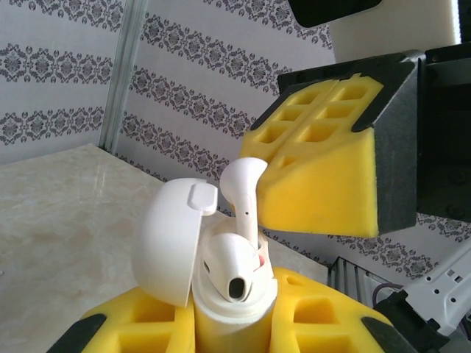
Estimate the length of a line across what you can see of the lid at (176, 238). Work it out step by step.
Actual span ~ 1.4 cm
Edge pixels: (140, 227), (197, 245)
Span in pixels = sqrt((197 - 140)**2 + (245 - 227)**2) = 60 px
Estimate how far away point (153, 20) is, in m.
0.73
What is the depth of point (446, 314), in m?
0.36
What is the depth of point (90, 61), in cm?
69.2
